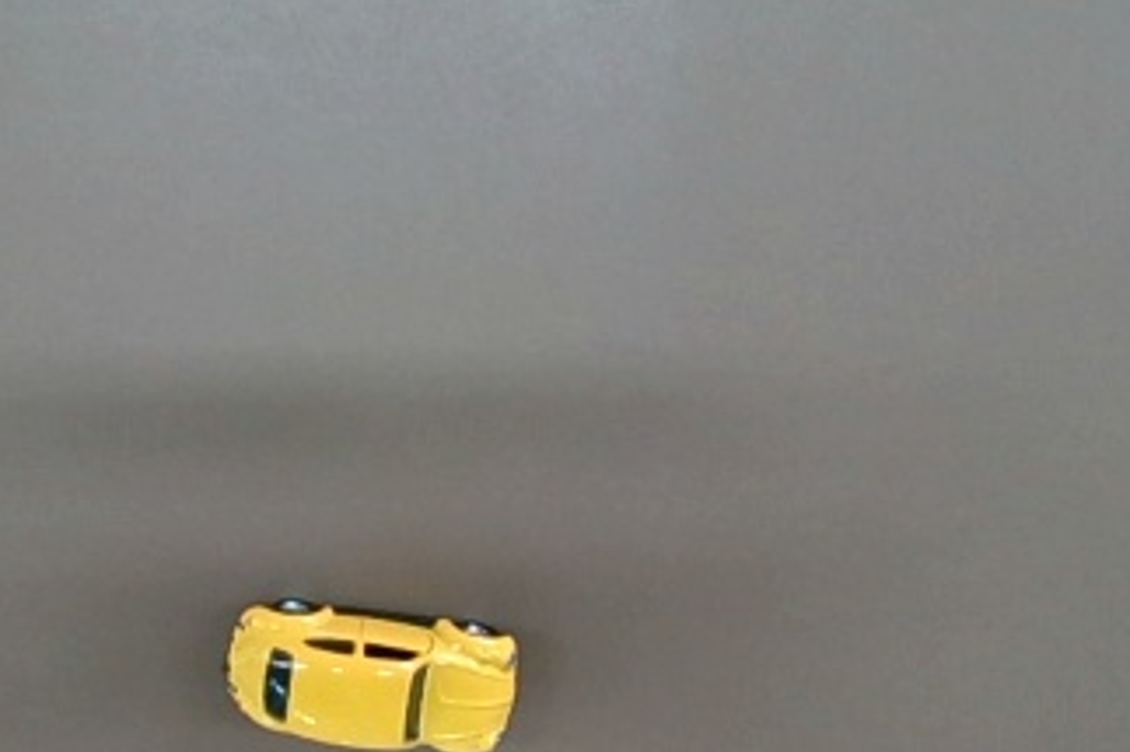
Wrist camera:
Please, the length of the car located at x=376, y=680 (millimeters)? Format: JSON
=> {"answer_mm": 108}
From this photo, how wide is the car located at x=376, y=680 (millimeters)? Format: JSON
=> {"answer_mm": 48}
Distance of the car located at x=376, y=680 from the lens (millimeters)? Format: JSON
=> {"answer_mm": 479}
